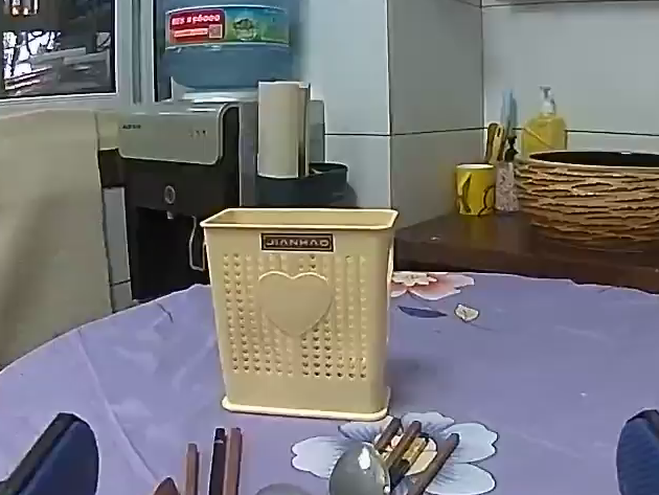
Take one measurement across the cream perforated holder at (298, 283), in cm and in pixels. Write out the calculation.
True size ≈ 13.2 cm
Opposite edges: (213, 311), (387, 314)
Size in pixels = √((387 − 213)² + (314 − 311)²) = 174 px
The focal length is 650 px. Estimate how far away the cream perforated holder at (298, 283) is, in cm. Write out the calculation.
Depth = focal length × true size ÷ size in pixels = 650 × 13.2 ÷ 174 = 49.3 cm
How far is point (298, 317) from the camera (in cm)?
47.3
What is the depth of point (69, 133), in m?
1.193
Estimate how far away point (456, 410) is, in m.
0.495
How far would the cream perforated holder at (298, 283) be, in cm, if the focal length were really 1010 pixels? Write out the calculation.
Depth = focal length × true size ÷ size in pixels = 1010 × 13.2 ÷ 174 = 76.6 cm
